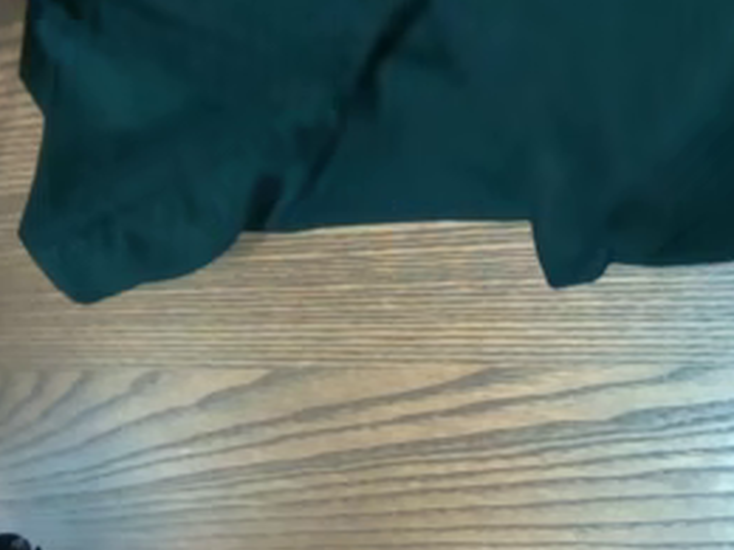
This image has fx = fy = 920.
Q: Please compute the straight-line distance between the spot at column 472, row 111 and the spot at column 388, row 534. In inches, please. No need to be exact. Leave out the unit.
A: 8
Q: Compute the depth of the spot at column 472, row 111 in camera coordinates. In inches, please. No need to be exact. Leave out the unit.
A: 11
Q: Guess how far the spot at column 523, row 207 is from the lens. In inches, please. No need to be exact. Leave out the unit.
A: 12
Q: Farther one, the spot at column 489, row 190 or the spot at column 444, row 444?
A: spot at column 444, row 444
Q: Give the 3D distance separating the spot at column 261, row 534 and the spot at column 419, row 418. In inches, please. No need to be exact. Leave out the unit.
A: 5
